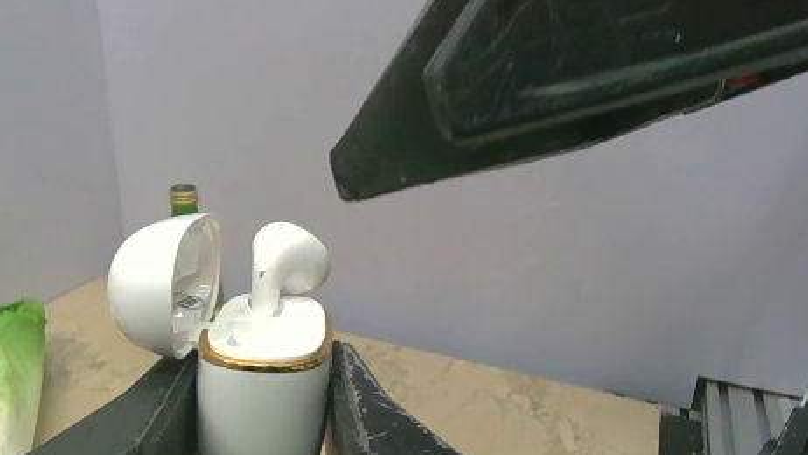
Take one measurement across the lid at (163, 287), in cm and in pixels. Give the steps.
True span ~ 2.5 cm
Edge pixels: (163, 221), (163, 356)
Span in the image = 356 - 221 = 135 px
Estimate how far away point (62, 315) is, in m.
0.828
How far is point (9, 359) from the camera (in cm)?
59.4
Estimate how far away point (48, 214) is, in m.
0.839
